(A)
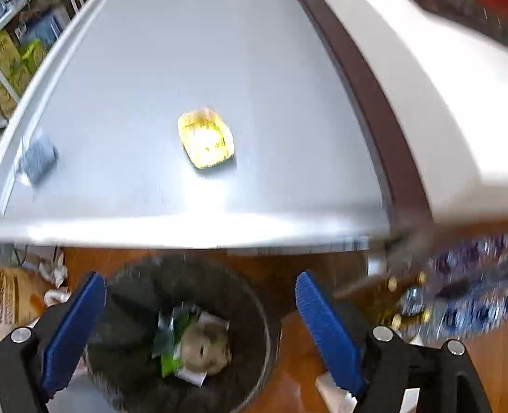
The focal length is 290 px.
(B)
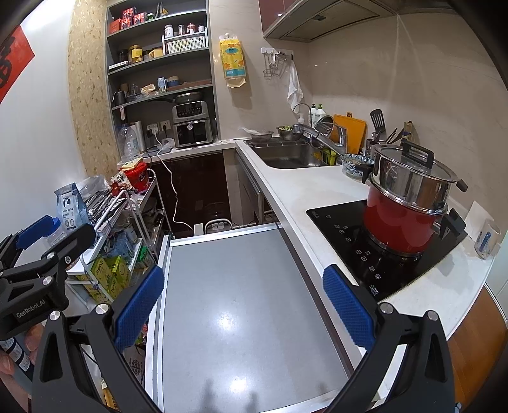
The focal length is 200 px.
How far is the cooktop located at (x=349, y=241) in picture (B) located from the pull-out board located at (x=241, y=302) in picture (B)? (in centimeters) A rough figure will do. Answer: 27 cm
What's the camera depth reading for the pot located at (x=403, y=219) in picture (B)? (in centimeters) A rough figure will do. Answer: 28 cm
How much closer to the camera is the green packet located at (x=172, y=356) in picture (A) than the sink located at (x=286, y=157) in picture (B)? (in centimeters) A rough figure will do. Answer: 77 cm
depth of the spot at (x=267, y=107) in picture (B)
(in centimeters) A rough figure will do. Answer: 124 cm
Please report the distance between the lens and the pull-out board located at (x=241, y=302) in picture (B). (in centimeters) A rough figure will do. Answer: 42 cm
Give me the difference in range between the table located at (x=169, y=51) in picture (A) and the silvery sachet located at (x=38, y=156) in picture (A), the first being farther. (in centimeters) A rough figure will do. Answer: 10 cm
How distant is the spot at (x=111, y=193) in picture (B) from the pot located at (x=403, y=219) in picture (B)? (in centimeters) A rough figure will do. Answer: 109 cm
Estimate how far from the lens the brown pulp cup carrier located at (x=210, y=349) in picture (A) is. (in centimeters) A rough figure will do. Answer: 51 cm
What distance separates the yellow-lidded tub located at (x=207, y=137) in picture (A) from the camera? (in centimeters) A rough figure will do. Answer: 22 cm
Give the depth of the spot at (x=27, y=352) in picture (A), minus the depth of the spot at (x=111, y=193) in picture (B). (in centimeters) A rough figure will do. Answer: -75 cm
